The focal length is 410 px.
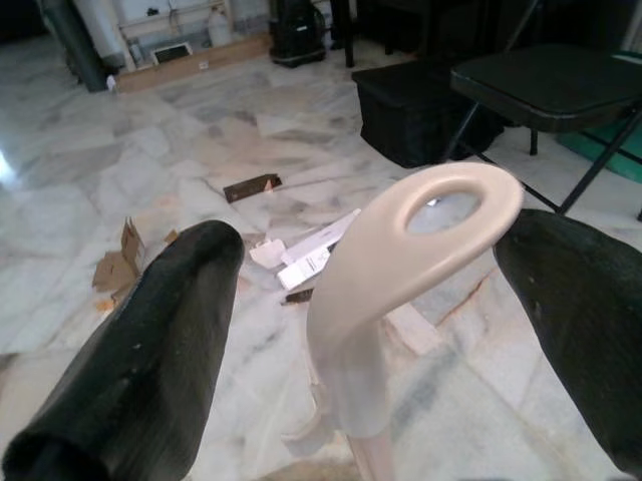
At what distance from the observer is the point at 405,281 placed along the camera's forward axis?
0.263ft

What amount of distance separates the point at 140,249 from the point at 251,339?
0.492m

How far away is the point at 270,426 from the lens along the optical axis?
82.7cm

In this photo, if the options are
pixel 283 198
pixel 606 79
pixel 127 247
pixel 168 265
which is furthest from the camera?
pixel 283 198

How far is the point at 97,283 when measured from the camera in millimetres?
1168

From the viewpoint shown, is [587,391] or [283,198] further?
[283,198]

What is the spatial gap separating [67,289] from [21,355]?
0.215 metres

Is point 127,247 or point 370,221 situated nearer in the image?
point 370,221

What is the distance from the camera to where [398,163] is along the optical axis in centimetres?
143.6

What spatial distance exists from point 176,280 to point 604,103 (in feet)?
3.391

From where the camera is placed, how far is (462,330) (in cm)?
95.3

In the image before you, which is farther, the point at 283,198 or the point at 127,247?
the point at 283,198

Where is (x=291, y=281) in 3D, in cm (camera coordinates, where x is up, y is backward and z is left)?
(-10.7, -106.4, 7.5)

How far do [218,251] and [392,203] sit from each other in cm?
3.8

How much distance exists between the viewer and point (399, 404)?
832 millimetres

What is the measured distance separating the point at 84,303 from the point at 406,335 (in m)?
0.883

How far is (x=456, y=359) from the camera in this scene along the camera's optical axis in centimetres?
90.0

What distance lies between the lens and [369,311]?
8.4 centimetres

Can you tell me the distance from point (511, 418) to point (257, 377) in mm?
535

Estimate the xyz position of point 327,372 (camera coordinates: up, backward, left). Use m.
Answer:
(-0.031, -0.096, -0.002)

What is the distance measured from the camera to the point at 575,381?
7.7cm

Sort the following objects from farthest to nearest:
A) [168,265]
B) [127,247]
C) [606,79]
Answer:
[127,247] → [606,79] → [168,265]

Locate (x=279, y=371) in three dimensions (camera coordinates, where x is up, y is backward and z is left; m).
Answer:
(-0.295, -0.911, 0.091)
